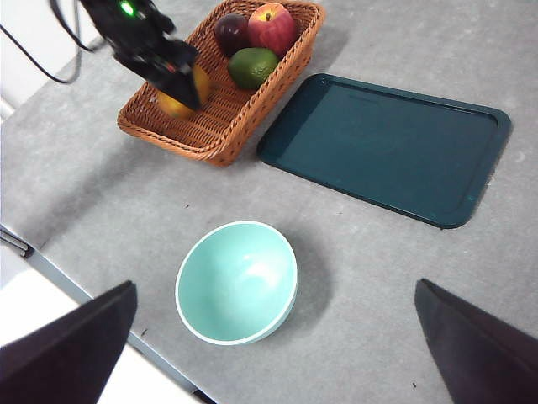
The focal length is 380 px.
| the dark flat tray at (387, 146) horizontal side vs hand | right |
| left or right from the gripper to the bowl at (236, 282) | left |
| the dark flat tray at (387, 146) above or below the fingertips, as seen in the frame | above |
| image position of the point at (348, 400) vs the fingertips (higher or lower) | lower |
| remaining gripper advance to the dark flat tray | 33.6 cm |
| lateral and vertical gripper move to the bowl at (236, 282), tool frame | left 4.3 cm, then down 15.9 cm |
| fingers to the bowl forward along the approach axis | 24.7 cm |
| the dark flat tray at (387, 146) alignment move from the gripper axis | right 13.2 cm, then down 3.0 cm |
